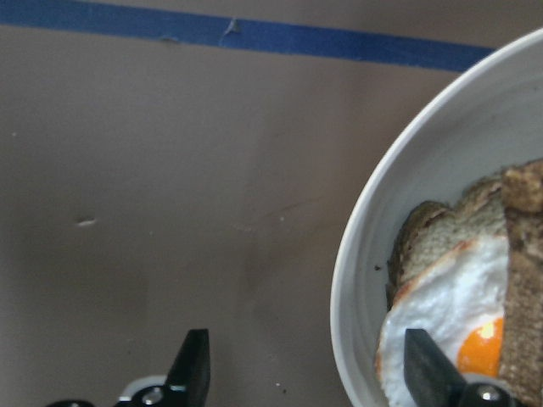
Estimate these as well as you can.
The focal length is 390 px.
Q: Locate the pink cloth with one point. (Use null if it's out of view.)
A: null
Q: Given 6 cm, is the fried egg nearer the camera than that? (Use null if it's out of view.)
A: no
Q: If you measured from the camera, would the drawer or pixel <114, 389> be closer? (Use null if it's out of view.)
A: null
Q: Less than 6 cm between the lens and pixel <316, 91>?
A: no
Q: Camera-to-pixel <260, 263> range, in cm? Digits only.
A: 16.3
